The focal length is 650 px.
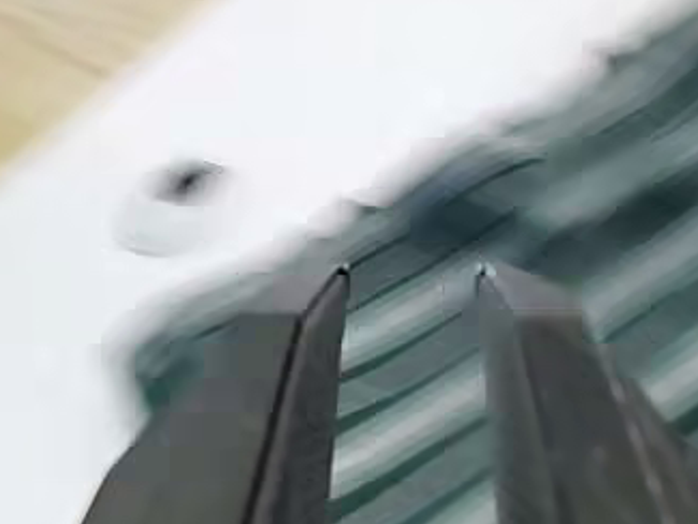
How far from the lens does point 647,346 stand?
18.1 centimetres

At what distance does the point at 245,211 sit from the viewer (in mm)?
267

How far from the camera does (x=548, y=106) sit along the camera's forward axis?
0.241m

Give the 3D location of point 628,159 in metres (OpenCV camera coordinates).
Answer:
(0.097, -0.035, 0.217)

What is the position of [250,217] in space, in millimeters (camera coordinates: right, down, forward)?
(-40, -18, 264)

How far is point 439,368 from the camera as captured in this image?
0.201 metres

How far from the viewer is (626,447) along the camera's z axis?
0.060 meters

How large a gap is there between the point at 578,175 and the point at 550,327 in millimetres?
163

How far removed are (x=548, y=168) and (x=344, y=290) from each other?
160mm

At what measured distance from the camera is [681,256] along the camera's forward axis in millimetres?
192

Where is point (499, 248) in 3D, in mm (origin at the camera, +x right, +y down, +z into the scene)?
(51, -5, 216)

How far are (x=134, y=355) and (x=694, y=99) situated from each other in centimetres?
22.2

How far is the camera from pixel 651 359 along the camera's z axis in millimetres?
179

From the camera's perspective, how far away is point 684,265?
19.0 centimetres

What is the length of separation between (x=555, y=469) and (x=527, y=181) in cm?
18.0

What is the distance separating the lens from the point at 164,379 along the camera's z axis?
23.4 cm

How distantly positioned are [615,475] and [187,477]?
39 millimetres
